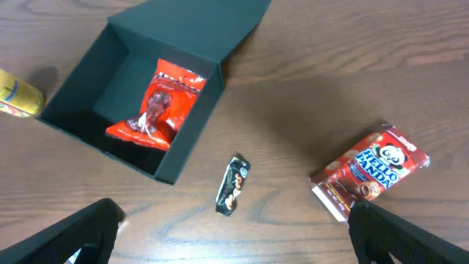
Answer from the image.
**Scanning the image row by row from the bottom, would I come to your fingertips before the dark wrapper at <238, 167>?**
yes

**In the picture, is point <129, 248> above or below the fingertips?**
below

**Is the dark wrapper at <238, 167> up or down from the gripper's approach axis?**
down

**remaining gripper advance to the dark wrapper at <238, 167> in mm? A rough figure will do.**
224 mm

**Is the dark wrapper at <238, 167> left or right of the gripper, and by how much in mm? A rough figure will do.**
right by 8 mm

